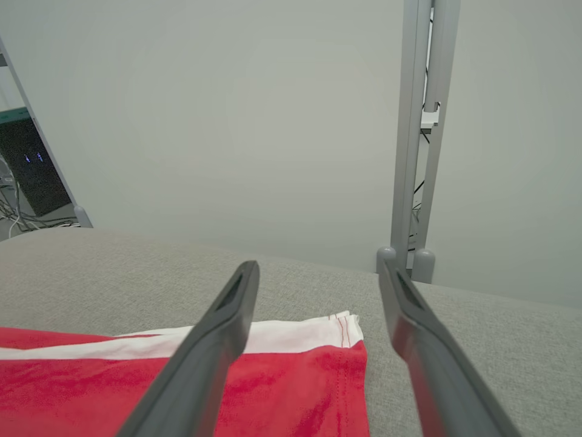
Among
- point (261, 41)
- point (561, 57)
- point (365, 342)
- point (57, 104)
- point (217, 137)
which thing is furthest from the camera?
point (57, 104)

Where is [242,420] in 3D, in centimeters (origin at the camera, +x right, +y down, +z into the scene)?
(-2.9, 12.1, 17.2)

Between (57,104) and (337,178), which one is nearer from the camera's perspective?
(337,178)

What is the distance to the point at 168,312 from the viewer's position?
0.282 m

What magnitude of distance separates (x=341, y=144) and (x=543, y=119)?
301 millimetres

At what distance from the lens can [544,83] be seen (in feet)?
1.254

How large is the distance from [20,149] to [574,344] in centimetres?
209.5

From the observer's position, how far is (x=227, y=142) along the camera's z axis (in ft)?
2.133

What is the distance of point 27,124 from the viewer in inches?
62.46

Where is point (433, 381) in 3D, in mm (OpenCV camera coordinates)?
(31, 36, 61)

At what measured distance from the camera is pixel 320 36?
19.18 inches

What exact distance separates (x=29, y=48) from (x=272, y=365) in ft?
3.313

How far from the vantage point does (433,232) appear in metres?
0.542

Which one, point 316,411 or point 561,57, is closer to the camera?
point 316,411

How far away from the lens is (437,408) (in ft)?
0.186

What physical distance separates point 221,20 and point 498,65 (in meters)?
0.449

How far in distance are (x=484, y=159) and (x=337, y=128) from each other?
24.5 cm

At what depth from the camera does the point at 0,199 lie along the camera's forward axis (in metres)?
1.653

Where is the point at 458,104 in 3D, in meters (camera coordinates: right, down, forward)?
(0.251, -0.172, 0.442)

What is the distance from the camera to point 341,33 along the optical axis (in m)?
0.471

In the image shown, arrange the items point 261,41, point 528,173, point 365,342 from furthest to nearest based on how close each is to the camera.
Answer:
point 261,41 > point 528,173 > point 365,342

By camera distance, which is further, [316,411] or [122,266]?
[122,266]

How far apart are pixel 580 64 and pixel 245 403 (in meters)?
0.537
